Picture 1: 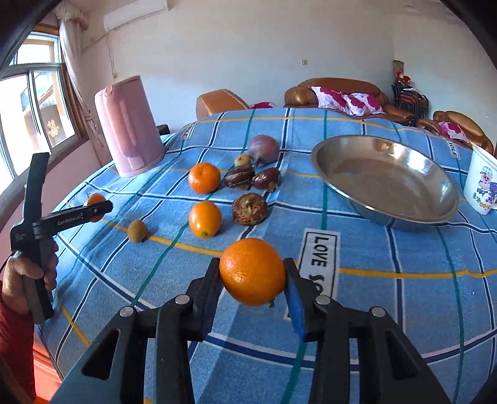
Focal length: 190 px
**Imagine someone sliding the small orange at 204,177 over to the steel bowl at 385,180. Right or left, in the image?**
Right.

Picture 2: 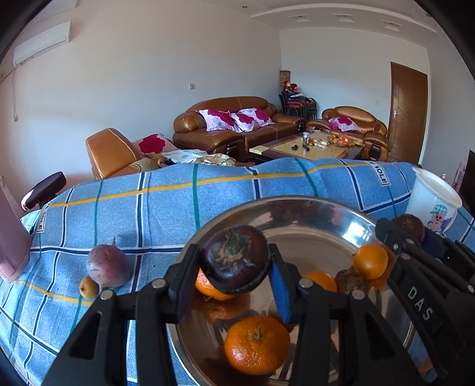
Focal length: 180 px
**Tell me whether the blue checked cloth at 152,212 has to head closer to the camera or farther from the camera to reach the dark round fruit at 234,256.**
Closer.

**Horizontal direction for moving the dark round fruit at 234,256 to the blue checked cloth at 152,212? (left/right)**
Left.

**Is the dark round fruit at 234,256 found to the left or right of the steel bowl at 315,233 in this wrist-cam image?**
Left.

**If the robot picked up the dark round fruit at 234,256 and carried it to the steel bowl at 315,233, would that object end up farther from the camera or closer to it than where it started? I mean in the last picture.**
Farther.

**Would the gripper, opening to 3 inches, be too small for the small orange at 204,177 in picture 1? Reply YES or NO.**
NO.

